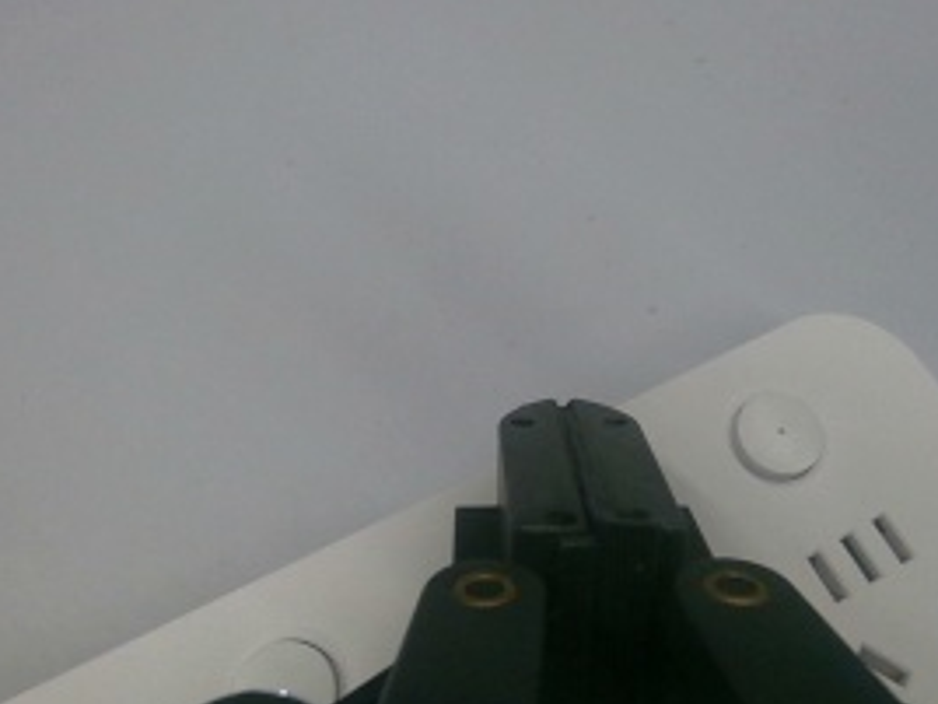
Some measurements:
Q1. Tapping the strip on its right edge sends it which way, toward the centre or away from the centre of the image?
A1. toward the centre

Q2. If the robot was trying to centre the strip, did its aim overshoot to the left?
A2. yes

